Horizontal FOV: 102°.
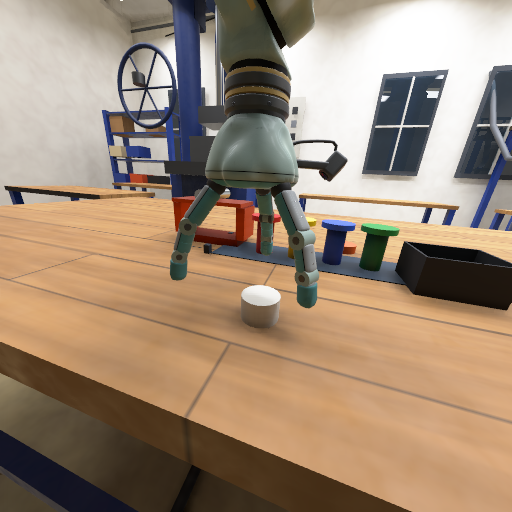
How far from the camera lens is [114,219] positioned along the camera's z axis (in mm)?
688

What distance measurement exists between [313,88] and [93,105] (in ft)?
18.78

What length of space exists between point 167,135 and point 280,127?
5.24m

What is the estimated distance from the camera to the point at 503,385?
0.553 ft

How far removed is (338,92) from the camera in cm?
505.2

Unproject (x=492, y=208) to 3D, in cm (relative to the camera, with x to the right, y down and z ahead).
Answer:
(562.9, -113.0, 487.7)

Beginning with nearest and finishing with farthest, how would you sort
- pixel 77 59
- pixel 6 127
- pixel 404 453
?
pixel 404 453
pixel 6 127
pixel 77 59

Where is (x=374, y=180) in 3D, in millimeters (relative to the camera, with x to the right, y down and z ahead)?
(3124, -1990, 5402)

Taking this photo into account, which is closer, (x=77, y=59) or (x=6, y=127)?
(x=6, y=127)

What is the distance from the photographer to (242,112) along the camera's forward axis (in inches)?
6.74

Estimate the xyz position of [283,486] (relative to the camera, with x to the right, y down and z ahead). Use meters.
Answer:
(0.017, 0.140, 0.125)

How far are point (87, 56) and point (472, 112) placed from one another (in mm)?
9117

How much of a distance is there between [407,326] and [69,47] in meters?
8.01

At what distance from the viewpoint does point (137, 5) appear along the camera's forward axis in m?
5.34

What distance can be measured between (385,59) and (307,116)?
190.3 centimetres

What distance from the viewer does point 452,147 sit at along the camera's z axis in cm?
475.0

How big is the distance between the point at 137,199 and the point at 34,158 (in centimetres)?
546.1

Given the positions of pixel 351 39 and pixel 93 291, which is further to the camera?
pixel 351 39

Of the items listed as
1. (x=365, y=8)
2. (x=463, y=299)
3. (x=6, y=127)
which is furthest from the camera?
(x=365, y=8)

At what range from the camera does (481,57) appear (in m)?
4.19

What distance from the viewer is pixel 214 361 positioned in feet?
0.57

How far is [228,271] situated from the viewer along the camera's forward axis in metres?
0.35

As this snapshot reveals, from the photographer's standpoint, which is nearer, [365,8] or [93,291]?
[93,291]
